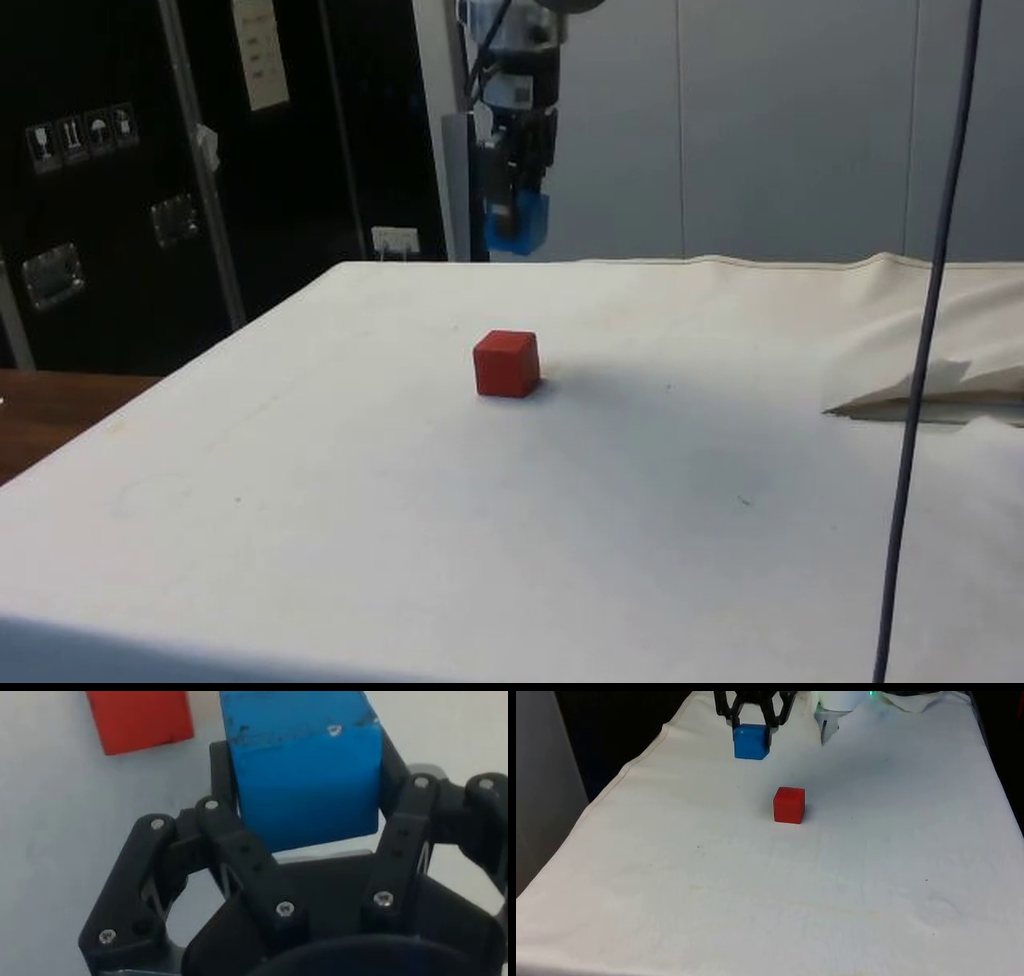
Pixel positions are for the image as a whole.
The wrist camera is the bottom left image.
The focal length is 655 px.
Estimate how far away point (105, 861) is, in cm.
44.5
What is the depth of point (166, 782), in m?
0.417
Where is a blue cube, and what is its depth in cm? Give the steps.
Position in the image: (302, 750)
Edges: (233, 770), (383, 742)
Size in the image = √((383 - 233)² + (770 - 742)²) = 153 px
Actual size ≈ 4.6 cm
Distance from the camera = focal length · actual size / size in the image = 655 · 4.6 / 153 = 19.7 cm
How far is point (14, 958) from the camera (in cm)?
48.3
